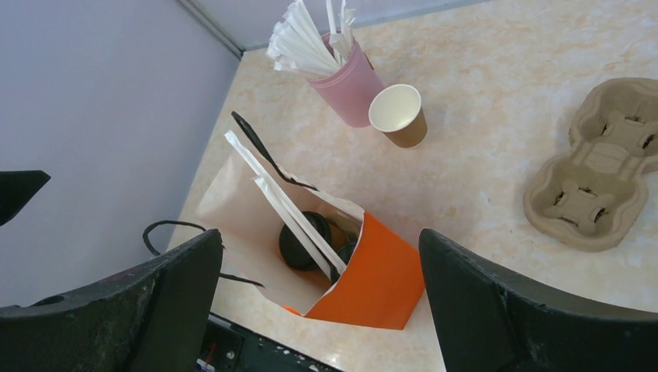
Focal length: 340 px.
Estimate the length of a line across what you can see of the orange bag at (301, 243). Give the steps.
Actual size ≈ 33.4 cm
Opposite edges: (214, 178), (406, 321)
Apparent size = √((406 - 214)² + (321 - 178)²) = 239 px
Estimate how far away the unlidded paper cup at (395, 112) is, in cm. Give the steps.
Actual size ≈ 10.5 cm
Opposite edges: (390, 86), (403, 147)
Apparent size = √((403 - 390)² + (147 - 86)²) = 62 px
Depth = focal length × actual size / apparent size = 340 × 10.5 / 62 = 57.6 cm
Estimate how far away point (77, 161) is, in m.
0.728
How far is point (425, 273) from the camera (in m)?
0.138
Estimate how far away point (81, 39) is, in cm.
71.4
